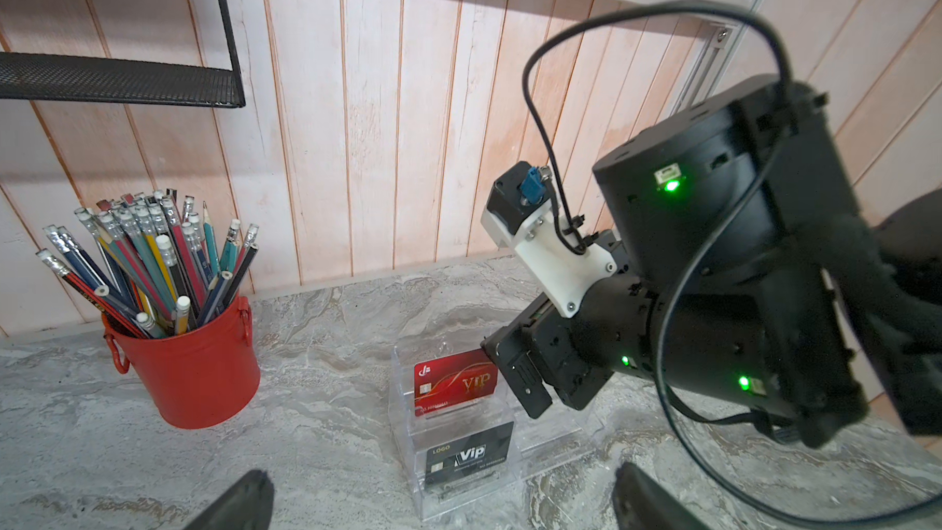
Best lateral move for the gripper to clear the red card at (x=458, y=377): left.
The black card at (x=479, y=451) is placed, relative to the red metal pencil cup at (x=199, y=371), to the right in this shot.
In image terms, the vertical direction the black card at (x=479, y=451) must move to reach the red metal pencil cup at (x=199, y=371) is up.
